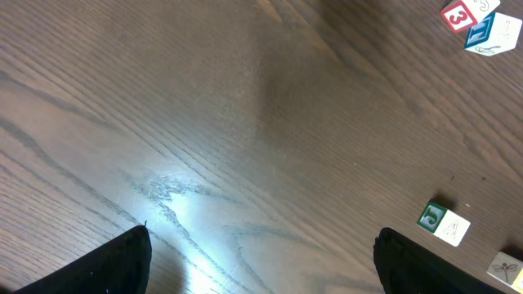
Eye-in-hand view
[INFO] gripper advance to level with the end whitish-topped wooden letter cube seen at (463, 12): 22.5 centimetres
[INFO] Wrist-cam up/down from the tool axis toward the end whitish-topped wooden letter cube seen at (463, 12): up
